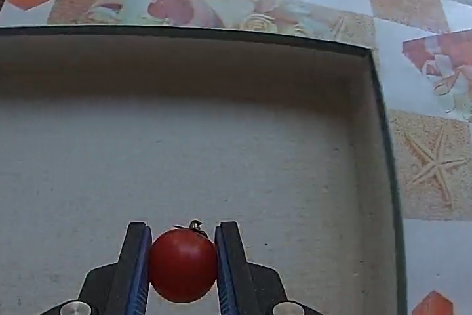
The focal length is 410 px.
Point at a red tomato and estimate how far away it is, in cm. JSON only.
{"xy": [181, 263], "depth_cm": 10.5}
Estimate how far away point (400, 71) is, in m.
0.219
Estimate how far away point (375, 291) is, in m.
0.169
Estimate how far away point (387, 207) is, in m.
0.168
